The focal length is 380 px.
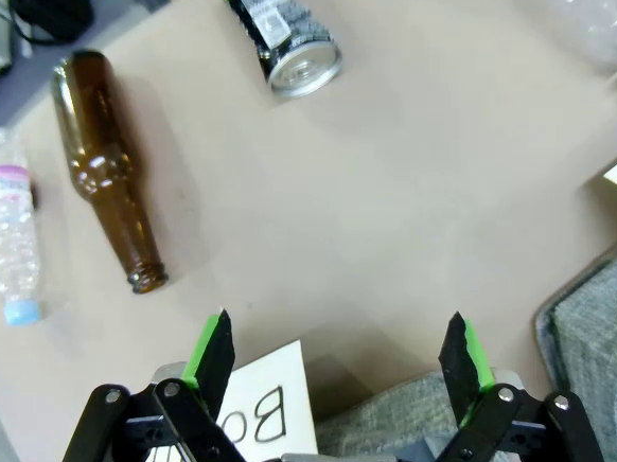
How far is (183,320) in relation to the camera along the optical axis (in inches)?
9.86

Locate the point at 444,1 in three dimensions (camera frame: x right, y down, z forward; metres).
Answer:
(0.103, -0.174, 0.242)

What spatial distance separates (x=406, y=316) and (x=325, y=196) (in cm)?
9.1

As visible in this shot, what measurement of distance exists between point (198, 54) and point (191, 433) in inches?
10.68

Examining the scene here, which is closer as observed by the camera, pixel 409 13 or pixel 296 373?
pixel 296 373

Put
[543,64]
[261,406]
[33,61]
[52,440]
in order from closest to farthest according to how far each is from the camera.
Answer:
[261,406] → [543,64] → [52,440] → [33,61]

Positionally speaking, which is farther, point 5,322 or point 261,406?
point 5,322

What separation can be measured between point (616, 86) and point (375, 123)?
0.667 feet

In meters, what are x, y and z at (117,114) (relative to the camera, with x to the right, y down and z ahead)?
(-0.140, -0.085, 0.249)

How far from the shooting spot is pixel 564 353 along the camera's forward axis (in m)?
0.183

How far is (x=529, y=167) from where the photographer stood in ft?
0.733

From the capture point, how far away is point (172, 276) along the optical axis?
0.835ft

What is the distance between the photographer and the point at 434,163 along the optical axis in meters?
0.234

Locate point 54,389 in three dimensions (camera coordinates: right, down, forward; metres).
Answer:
(-0.222, 0.139, 0.264)

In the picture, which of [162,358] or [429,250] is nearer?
[429,250]

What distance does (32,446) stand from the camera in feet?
0.870

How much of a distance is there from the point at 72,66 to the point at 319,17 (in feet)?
0.616

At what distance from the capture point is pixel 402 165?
237 millimetres

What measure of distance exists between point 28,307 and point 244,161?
0.707ft

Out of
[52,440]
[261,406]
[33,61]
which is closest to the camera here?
[261,406]

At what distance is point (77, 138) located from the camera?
0.221m

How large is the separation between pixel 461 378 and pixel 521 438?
1.22 inches

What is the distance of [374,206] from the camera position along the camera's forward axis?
0.238m
